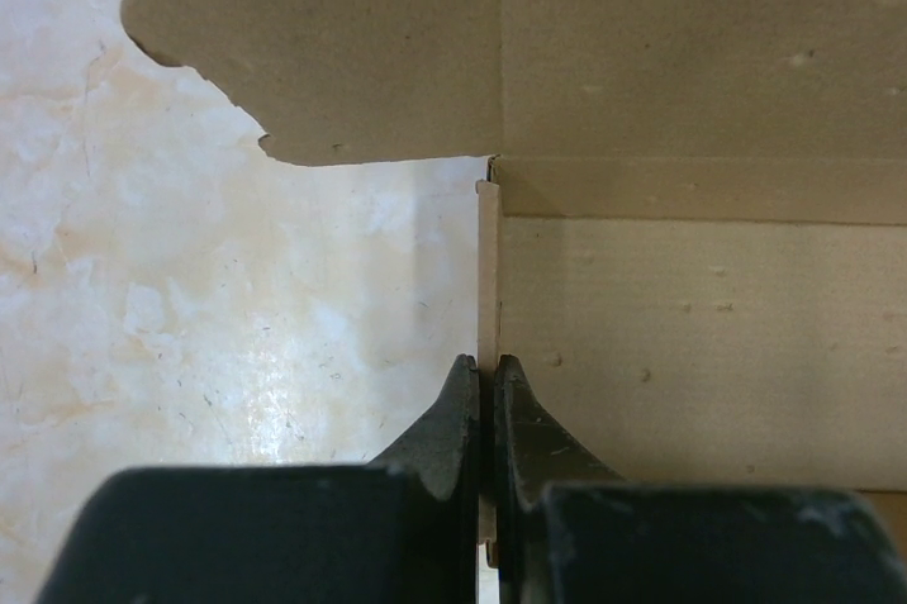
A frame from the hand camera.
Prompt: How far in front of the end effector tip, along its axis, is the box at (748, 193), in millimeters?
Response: around 39 millimeters

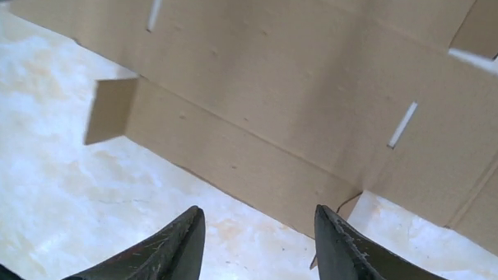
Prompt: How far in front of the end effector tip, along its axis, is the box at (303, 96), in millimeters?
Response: around 94 millimeters

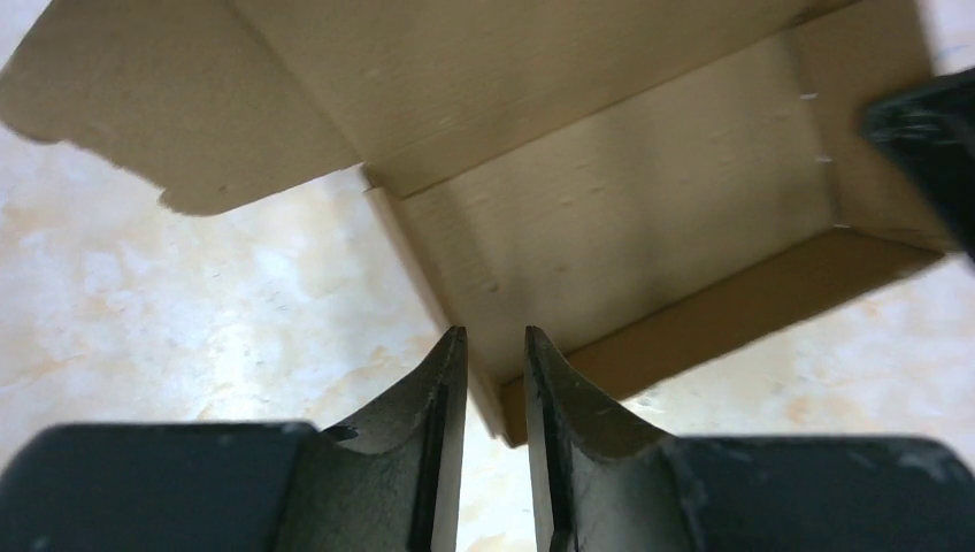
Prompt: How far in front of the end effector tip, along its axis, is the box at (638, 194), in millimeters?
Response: around 81 millimeters

